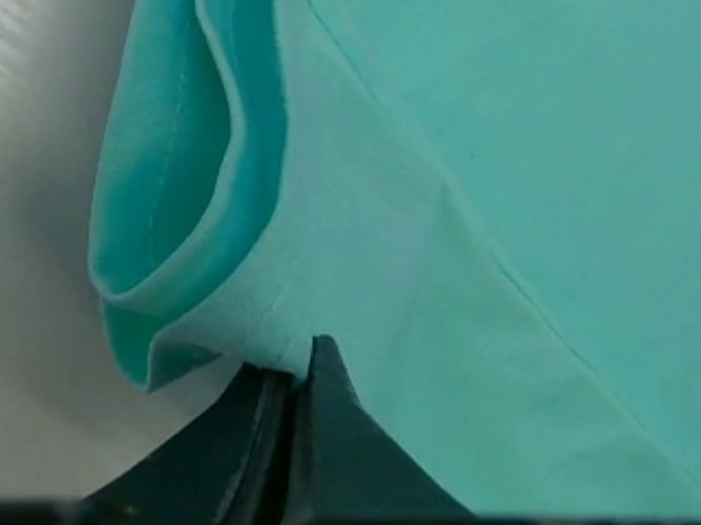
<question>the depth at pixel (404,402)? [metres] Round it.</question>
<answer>0.23 metres</answer>
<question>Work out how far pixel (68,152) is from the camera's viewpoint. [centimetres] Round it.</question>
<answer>17 centimetres</answer>
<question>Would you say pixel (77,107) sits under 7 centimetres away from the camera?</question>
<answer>No</answer>
